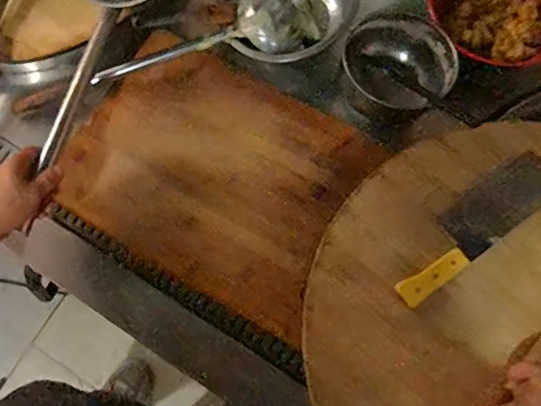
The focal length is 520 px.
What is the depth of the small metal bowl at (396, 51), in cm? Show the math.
Endpoints: (341, 63), (459, 63)
Physical size ≈ 17.5 cm
Size in pixels = 459 − 341 = 118 px
Distance = focal length × physical size / size in pixels = 520 × 17.5 / 118 = 77.1 cm
